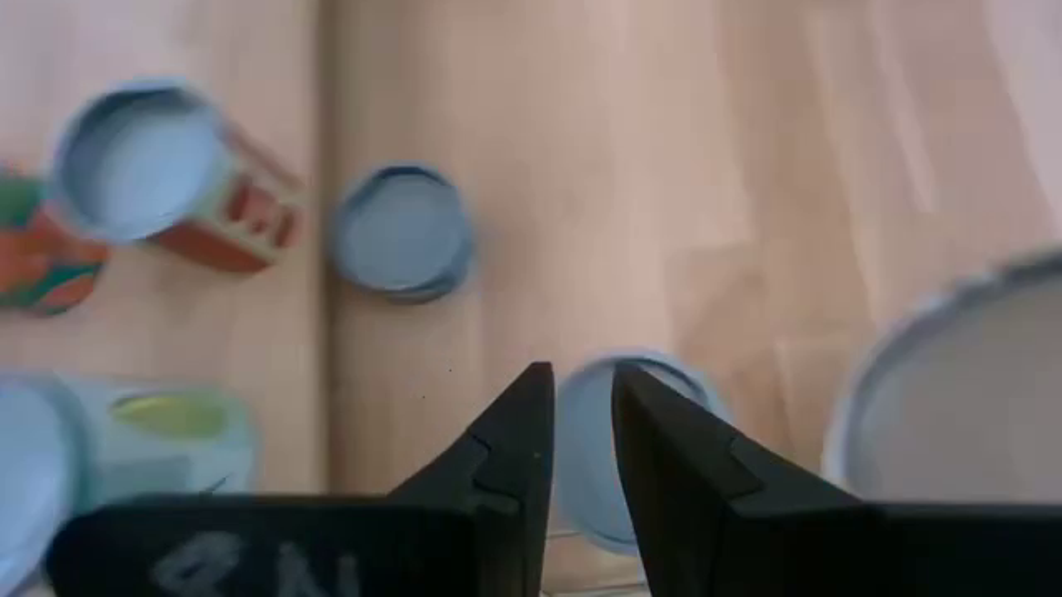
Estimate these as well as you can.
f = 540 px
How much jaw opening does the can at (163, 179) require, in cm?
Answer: It's about 5.6 cm across.
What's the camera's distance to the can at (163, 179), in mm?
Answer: I'd say 194 mm.
